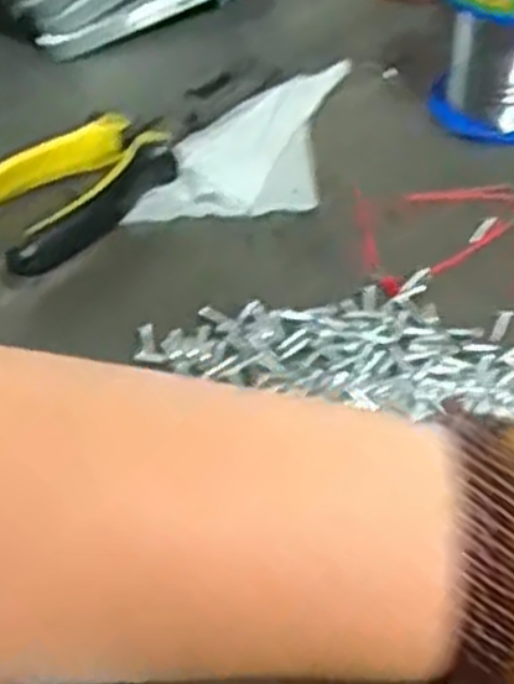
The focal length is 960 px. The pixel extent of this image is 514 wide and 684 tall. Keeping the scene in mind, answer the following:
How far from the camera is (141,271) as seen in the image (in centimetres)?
40.0

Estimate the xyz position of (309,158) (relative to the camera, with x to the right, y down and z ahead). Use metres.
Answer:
(0.024, -0.084, 0.446)

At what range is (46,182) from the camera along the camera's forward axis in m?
0.438

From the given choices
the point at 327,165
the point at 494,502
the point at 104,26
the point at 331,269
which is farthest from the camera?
the point at 104,26

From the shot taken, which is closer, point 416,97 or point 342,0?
point 416,97

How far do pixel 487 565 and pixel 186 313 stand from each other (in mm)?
203

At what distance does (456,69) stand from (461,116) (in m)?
0.022

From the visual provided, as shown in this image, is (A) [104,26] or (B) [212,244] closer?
(B) [212,244]

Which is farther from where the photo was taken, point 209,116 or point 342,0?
point 342,0

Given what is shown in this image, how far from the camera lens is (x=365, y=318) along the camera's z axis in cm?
37.6

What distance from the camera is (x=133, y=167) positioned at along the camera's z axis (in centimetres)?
42.6

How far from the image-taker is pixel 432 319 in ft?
1.232

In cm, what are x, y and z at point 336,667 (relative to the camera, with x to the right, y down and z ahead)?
(1.8, 7.4, 21.6)

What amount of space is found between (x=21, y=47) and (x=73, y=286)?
7.12 inches

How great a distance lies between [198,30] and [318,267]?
0.205 m

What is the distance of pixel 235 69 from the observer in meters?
0.507

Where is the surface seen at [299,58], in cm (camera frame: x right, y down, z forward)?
(2.2, -15.1, 52.2)

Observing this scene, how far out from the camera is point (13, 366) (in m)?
0.224

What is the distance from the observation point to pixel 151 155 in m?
0.432

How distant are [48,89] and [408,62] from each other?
0.630ft

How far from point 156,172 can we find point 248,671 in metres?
0.268

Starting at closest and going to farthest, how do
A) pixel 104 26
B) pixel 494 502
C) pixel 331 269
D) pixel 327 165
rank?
pixel 494 502, pixel 331 269, pixel 327 165, pixel 104 26

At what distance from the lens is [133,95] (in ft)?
1.731
